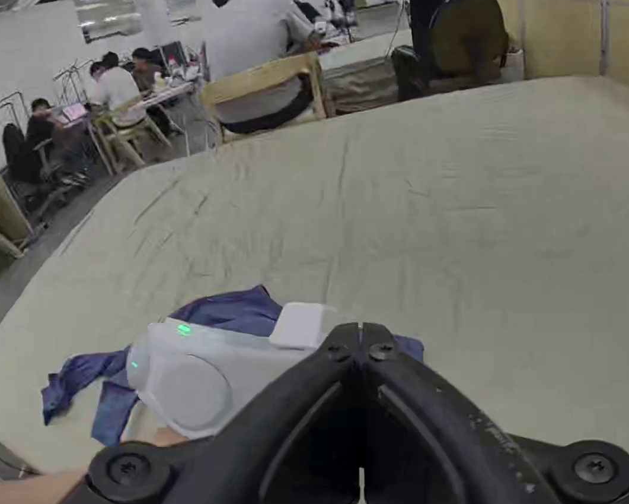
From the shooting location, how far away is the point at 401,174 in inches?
27.14

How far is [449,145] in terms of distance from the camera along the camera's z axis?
71.7cm

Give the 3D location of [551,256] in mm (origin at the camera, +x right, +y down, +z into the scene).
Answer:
(332, 22, 399)

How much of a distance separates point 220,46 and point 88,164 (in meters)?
3.332

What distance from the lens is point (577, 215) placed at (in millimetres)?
428

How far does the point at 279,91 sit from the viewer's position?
1.262 meters

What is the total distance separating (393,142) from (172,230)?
0.608 meters

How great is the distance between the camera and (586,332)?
305mm

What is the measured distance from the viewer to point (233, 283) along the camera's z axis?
0.589m

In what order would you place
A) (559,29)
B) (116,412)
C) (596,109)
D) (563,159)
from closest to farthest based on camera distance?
(116,412) < (563,159) < (596,109) < (559,29)

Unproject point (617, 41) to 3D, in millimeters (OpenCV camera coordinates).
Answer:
(1363, -889, 864)

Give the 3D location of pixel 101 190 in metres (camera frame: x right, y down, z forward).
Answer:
(-2.264, -0.519, 3.100)

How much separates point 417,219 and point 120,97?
339.7 centimetres

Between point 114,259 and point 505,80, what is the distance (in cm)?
240.0

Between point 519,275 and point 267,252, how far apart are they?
42.9 cm

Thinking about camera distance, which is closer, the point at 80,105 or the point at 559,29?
the point at 559,29

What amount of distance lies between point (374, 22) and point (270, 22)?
5145 millimetres

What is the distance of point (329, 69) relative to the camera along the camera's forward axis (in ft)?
6.070

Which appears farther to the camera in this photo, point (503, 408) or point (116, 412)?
point (116, 412)

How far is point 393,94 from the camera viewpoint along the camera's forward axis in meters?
1.941

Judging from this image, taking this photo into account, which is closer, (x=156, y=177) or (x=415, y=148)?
(x=415, y=148)

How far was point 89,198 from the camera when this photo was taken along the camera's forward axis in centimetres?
306.3

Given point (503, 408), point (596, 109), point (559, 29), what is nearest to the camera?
point (503, 408)
